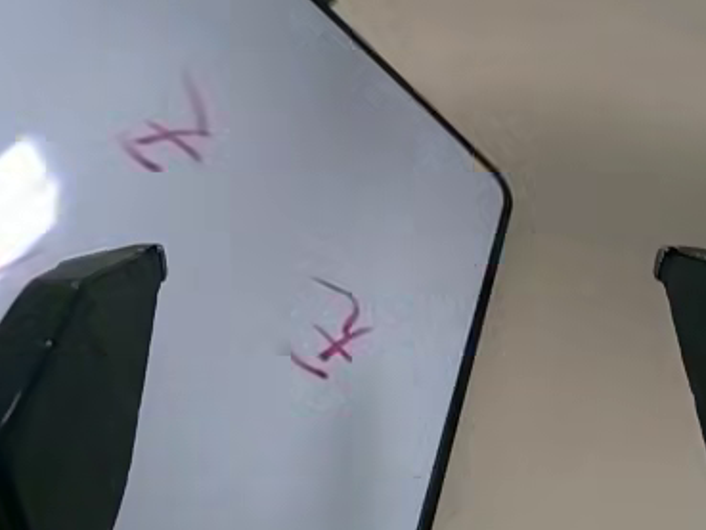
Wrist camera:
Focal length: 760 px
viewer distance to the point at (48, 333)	71mm
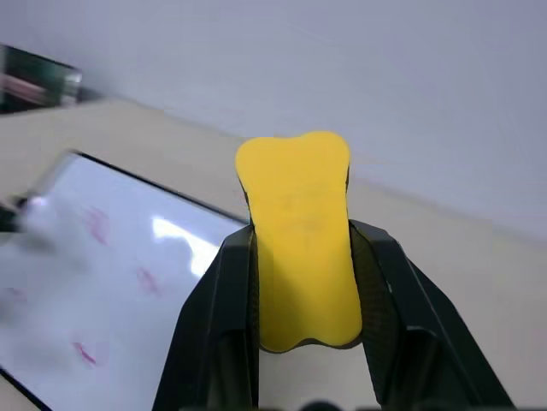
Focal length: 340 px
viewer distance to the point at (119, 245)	303mm
